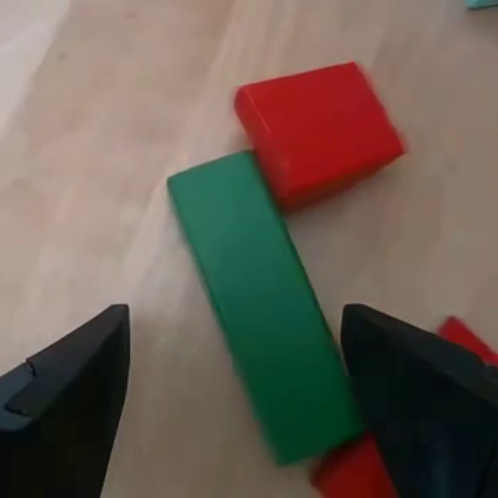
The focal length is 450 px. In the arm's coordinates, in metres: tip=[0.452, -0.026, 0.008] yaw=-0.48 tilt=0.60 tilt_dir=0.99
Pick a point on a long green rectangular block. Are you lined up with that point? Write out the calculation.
Long green rectangular block: at (264, 300)
Spot straight below the gripper: (233, 331)
Error right in the picture ~ 0.007 m
Error up in the picture ~ 0.007 m
Picture right, in the arm's axes = (cos(yaw), sin(yaw)) = (cos(-0.48), sin(-0.48)) = (0.887, -0.462)
Picture up, in the arm's axes = (-sin(yaw), cos(yaw)) = (0.462, 0.887)
Move = error right * picture right + error up * picture up = 0.007 * (0.887, -0.462) + 0.007 * (0.462, 0.887) = (0.009, 0.003) m
New position = tip + move = (0.452, -0.026) + (0.009, 0.003) = (0.461, -0.023) m
Length of the move = sqrt(0.009**2 + 0.003**2) = 0.009 m
Lined up (within 0.02 m)? 0.009 < 0.02, so yes
